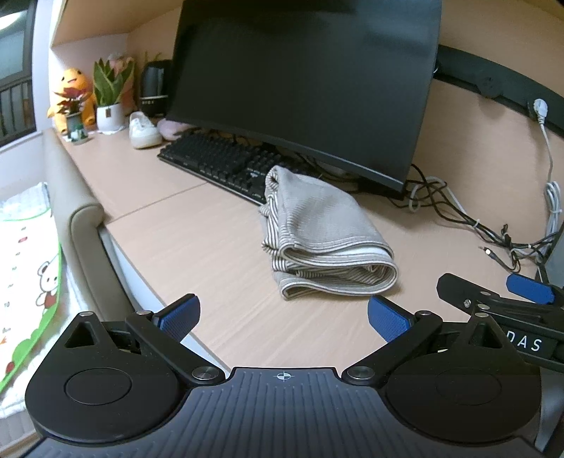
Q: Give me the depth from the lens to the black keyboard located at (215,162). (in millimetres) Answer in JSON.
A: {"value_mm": 555}
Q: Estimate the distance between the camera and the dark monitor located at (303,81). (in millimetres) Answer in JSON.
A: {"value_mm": 438}
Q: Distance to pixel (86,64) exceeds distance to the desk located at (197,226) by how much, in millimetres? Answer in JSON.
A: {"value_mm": 654}
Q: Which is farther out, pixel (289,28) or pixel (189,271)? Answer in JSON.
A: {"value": "pixel (289,28)"}
